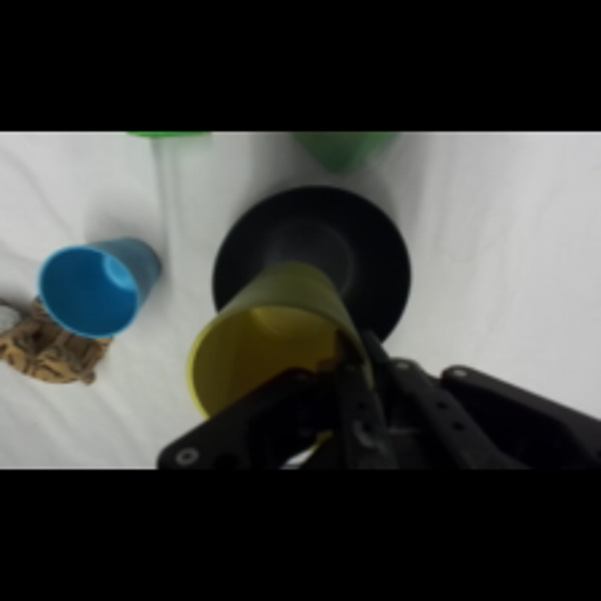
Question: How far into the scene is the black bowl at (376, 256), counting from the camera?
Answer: 0.317 meters

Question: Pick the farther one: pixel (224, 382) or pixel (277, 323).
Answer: pixel (277, 323)

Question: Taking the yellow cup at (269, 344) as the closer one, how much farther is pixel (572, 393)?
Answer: 0.217 meters

